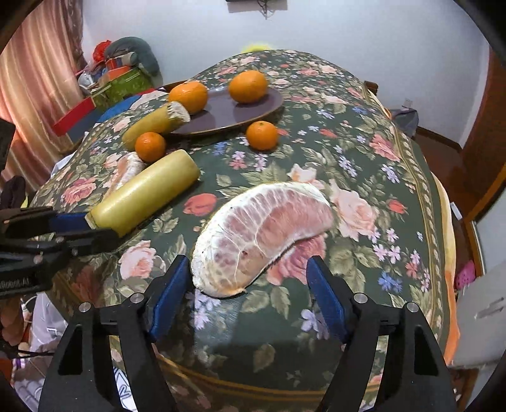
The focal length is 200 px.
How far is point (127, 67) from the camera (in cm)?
107.9
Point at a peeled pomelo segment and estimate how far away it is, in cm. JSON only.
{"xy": [253, 228], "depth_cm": 12.1}
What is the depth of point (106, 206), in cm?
12.8
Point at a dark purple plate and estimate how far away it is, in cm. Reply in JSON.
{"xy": [222, 113], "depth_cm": 27.7}
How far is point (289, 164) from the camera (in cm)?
18.6
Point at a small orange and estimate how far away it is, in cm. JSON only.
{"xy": [262, 133], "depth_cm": 18.5}
